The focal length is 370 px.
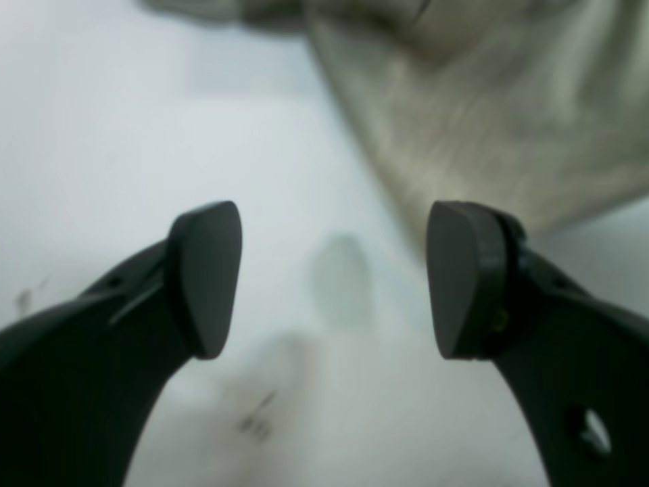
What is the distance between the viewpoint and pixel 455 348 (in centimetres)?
8.3

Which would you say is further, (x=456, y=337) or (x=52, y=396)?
(x=456, y=337)

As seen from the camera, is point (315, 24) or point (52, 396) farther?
point (315, 24)

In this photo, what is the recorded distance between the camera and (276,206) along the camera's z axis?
177 mm

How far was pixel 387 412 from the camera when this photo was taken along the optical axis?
0.486ft

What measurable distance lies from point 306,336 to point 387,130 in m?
0.107

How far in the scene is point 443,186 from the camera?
175 millimetres

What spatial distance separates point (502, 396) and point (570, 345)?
3.81 inches

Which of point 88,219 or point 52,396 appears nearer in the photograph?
point 52,396

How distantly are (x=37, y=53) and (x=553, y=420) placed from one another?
11.59 inches

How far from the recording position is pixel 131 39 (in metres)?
0.214

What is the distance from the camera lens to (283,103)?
192mm

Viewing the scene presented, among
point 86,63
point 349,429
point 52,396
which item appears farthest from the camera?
point 86,63

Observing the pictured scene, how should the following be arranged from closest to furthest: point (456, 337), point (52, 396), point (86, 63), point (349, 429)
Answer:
point (52, 396)
point (456, 337)
point (349, 429)
point (86, 63)

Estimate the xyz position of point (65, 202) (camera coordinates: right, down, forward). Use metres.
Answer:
(-0.127, -0.020, 0.187)

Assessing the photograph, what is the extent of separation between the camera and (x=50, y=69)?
0.702 feet

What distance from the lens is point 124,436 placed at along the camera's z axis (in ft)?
0.237

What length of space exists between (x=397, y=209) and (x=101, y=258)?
0.461 feet

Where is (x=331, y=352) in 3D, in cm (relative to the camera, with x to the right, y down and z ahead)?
(0.3, 4.6, 15.7)

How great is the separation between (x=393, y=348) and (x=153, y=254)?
0.348 ft

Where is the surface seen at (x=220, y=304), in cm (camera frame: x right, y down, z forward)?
(-2.7, 1.6, 9.7)

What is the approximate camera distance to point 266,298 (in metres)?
0.165
